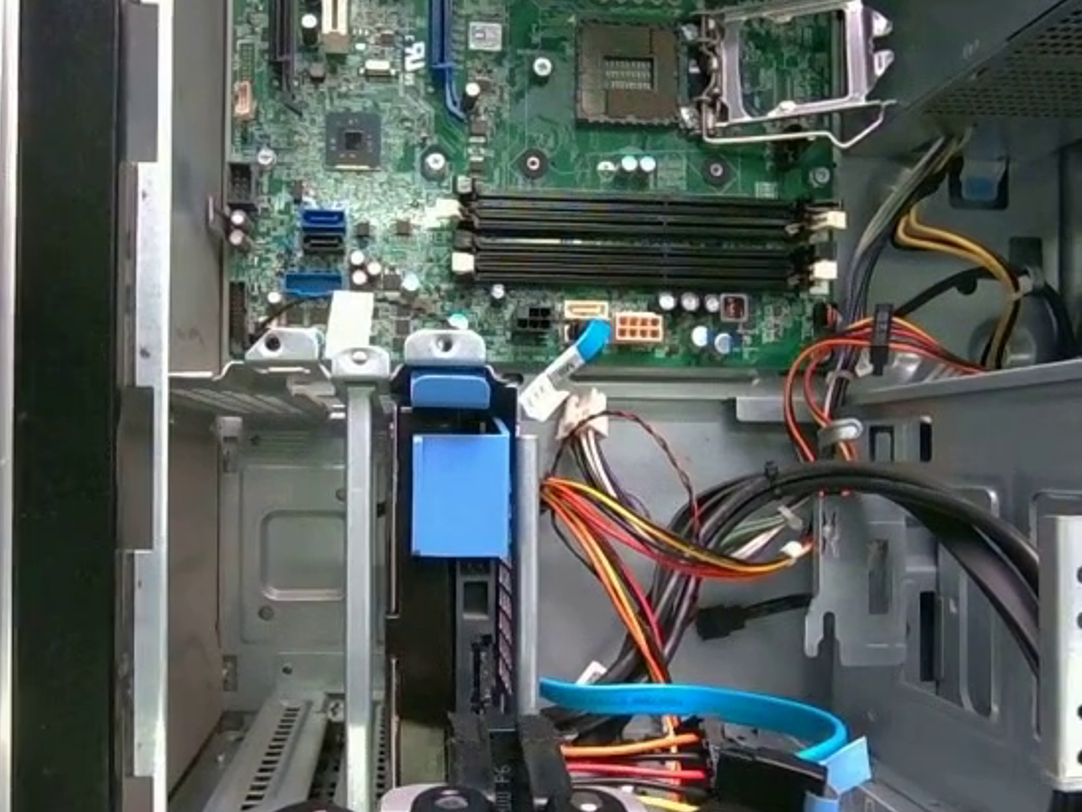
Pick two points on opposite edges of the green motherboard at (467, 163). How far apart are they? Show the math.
Real size ≈ 24.3 cm
Edges: (230, 162), (830, 167)
Apparent size = √((830 − 230)² + (167 − 162)²) = 600 px
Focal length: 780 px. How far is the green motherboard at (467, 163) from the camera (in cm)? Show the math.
Depth = focal length × real size / apparent size = 780 × 24.3 / 600 = 31.6 cm
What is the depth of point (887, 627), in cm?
27.6
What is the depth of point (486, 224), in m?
0.31
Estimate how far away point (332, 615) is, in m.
0.32
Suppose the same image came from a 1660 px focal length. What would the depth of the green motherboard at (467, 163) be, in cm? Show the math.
Depth = focal length × real size / apparent size = 1660 × 24.3 / 600 = 67.2 cm
